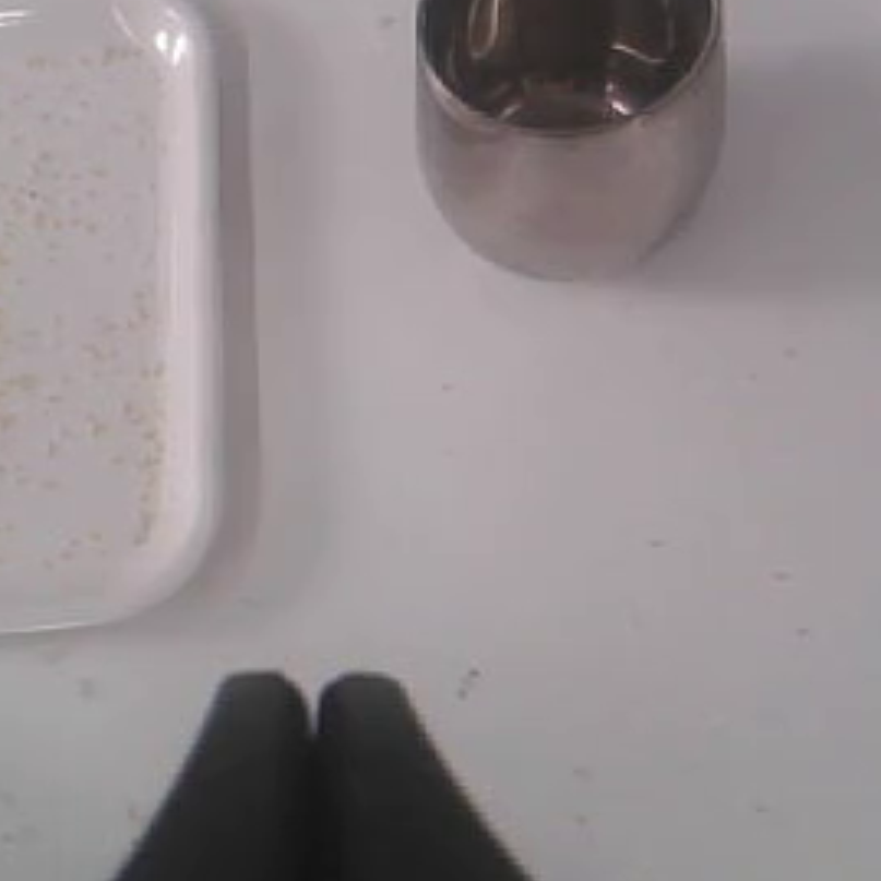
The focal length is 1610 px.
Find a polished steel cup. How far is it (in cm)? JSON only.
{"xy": [571, 11], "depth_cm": 40.9}
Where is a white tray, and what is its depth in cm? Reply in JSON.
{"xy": [63, 486], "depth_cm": 42.5}
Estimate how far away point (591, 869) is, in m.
0.363
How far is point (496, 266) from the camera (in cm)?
43.5
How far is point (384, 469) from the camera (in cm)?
41.4
